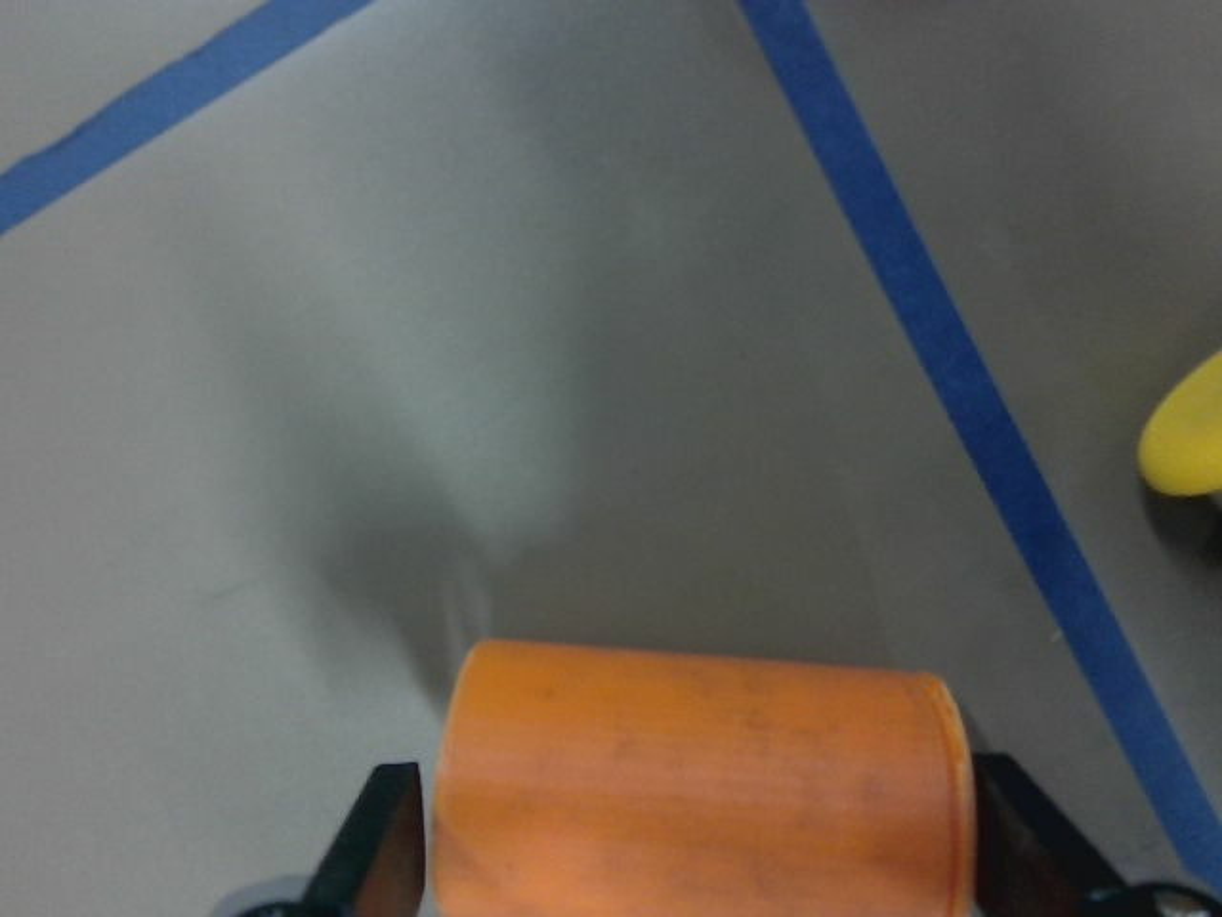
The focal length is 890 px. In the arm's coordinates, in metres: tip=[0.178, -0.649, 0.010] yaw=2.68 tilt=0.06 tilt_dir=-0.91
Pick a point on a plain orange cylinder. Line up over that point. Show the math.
Plain orange cylinder: pixel (617, 782)
Going straight down, the gripper lands at: (684, 779)
Error right in the picture ≈ -0.010 m
Error up in the picture ≈ 0.011 m
Picture right, in the arm's axes = (cos(yaw), sin(yaw)) = (cos(2.68), sin(2.68)) = (-0.895, 0.445)
Picture up, in the arm's axes = (-sin(yaw), cos(yaw)) = (-0.445, -0.895)
Move = error right · picture right + error up · picture up = -0.010 · (-0.895, 0.445) + 0.011 · (-0.445, -0.895) = (0.004, -0.014) m
Goal = tip + move = (0.178, -0.649) + (0.004, -0.014) = (0.182, -0.663) m
Distance to move = √(0.004² + (-0.014)²) = 0.015 m
Lined up to begin with (within 0.02 m)? 0.015 < 0.02, so yes
